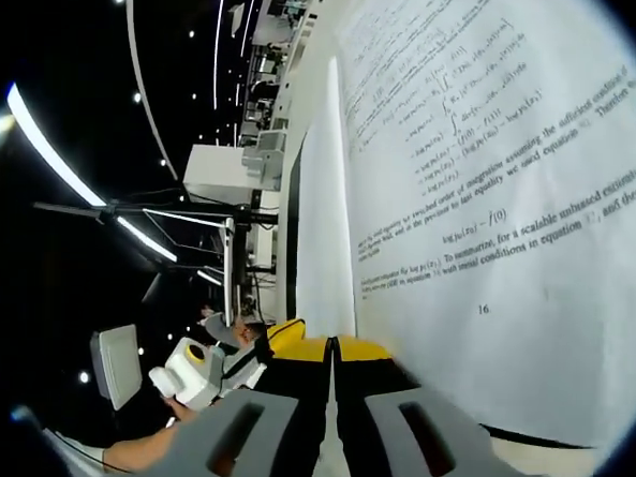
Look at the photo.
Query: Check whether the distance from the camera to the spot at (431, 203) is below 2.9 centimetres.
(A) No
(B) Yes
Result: (A)
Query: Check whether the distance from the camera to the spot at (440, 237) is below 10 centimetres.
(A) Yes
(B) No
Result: (A)
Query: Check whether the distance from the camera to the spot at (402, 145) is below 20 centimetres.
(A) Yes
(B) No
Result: (A)
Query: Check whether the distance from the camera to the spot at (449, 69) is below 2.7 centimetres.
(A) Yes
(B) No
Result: (B)
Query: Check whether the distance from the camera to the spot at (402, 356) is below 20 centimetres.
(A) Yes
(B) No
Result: (A)
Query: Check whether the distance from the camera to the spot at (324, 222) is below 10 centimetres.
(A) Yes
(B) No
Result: (B)
